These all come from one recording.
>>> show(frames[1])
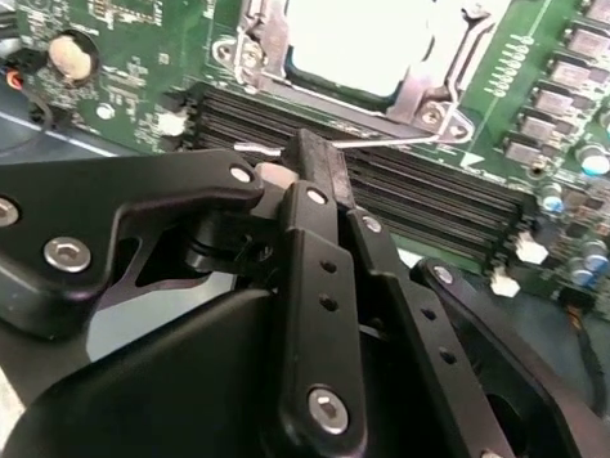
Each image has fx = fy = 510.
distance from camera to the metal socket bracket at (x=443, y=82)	17.6 cm.
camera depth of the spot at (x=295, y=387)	6.6 cm.
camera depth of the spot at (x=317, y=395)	6.8 cm.
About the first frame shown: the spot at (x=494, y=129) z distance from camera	18.8 cm.
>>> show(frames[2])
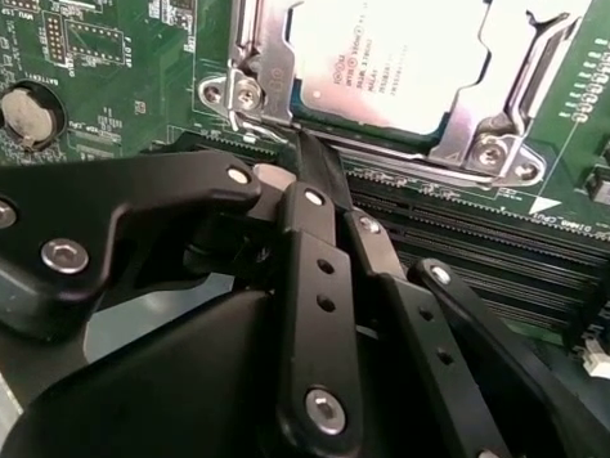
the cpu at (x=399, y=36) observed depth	12.5 cm.
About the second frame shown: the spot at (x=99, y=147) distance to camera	17.8 cm.
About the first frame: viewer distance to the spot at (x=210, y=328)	7.9 cm.
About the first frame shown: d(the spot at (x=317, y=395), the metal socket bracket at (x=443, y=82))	13.8 cm.
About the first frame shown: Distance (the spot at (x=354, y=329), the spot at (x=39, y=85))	21.4 cm.
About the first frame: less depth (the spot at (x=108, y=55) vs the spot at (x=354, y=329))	The spot at (x=354, y=329).
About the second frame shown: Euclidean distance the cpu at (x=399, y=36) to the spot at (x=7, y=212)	9.7 cm.
